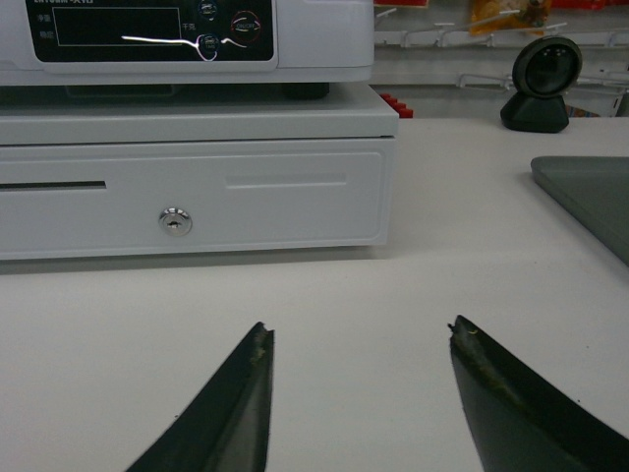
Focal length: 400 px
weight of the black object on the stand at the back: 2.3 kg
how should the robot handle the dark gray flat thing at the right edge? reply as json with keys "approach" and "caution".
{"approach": "come in from the side and grip it by its edge", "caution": "only part of it is in view, so look at the rest before lifting"}
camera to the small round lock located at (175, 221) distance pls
0.274 m
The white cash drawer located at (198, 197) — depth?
0.269 m
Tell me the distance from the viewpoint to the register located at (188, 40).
0.230 m
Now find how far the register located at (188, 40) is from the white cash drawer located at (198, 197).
0.095 m
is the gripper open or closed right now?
it's open, with a clear gap between the two fingers.
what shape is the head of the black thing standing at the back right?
its head is round, like a disc.
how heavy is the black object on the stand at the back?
2.3 kg
